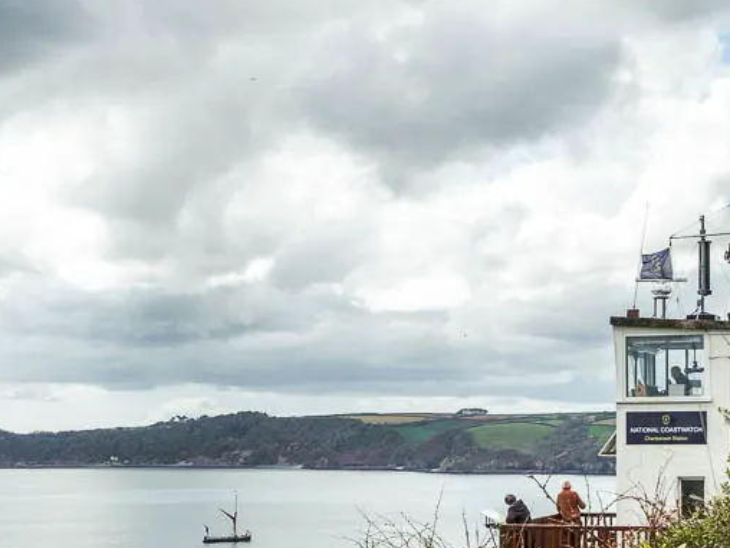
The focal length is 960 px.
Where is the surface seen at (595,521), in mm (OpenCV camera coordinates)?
(4785, 5159, 19159)

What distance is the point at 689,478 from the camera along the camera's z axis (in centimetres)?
2084

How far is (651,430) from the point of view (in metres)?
21.5

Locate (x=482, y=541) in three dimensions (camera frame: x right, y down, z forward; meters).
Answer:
(2.19, 5.07, 17.63)

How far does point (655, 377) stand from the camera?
22.0 m

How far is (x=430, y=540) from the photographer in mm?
15535

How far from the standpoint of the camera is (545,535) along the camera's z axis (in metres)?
17.3

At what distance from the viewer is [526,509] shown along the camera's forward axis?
18.1 metres

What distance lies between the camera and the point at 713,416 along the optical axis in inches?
826

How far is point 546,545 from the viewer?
680 inches

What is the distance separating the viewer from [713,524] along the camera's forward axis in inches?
446
